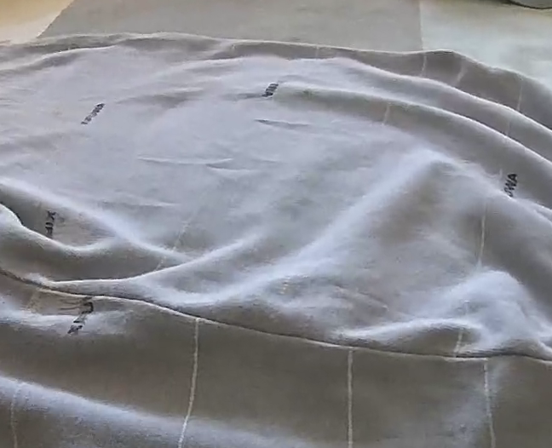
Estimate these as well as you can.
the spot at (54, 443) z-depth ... 6.0 in
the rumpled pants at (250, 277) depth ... 7.5 in
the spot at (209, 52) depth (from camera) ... 13.3 in
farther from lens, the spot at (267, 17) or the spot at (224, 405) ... the spot at (267, 17)
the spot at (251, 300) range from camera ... 6.9 in
